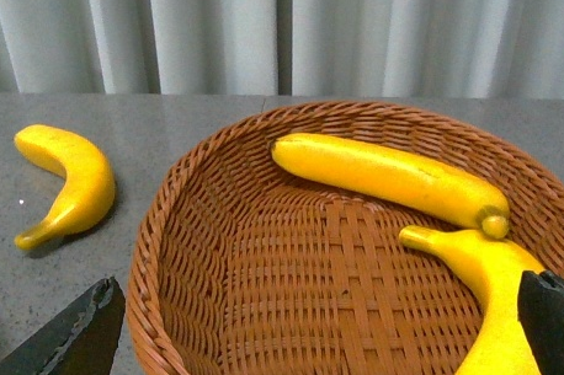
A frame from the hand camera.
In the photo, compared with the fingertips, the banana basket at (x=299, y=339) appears lower.
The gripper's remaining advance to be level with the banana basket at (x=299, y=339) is 4.6 inches.
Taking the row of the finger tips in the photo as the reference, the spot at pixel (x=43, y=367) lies below it.
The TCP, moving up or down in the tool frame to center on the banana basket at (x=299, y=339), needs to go 5.8 inches down.
